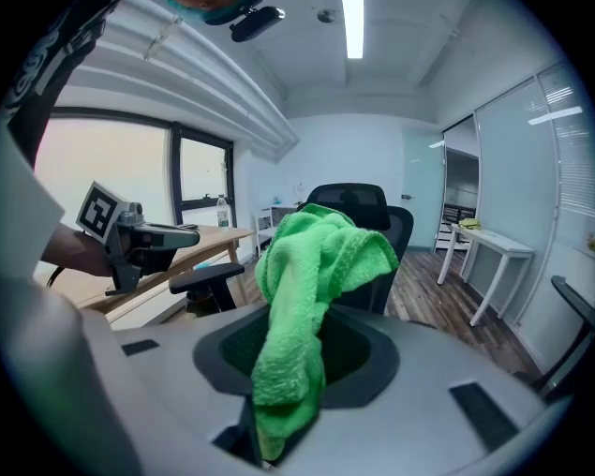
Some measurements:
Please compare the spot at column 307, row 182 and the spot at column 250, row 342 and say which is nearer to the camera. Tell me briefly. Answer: The spot at column 250, row 342 is nearer.
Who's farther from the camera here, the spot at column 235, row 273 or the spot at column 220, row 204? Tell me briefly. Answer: the spot at column 220, row 204
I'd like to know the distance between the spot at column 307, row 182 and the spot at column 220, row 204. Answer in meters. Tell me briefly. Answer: 2.07 meters or so.
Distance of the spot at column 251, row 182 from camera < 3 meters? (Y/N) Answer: Y.
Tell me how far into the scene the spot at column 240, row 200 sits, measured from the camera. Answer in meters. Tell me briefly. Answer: Its depth is about 2.01 meters.
